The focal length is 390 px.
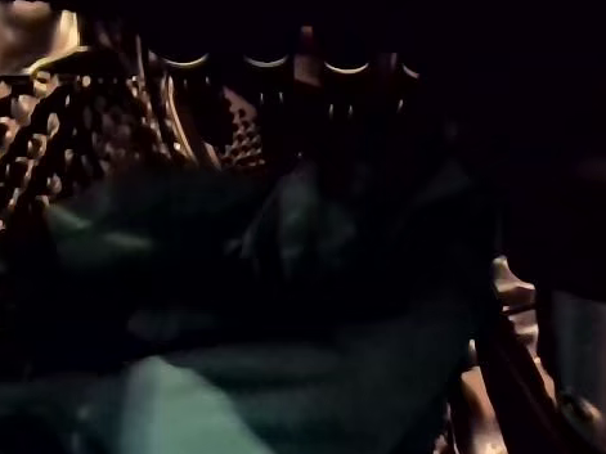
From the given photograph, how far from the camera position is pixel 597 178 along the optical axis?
0.166 feet

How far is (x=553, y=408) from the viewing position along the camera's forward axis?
75 mm

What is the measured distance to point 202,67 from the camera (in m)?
0.17

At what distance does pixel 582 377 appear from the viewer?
0.213ft

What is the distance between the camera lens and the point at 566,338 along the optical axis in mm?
66

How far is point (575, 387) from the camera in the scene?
67mm

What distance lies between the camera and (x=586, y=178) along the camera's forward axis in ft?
0.17

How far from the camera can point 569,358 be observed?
0.219 ft
